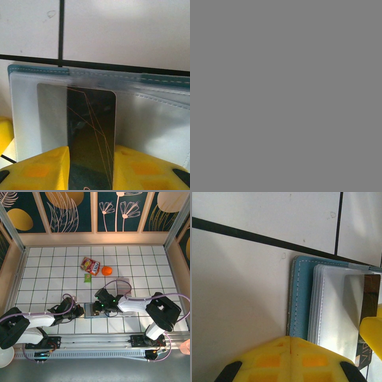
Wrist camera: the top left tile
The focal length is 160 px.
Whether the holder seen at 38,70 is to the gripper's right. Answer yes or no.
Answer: No
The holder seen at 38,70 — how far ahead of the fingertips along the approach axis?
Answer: 0.041 m
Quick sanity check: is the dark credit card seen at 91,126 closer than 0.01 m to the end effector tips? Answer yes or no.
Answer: No
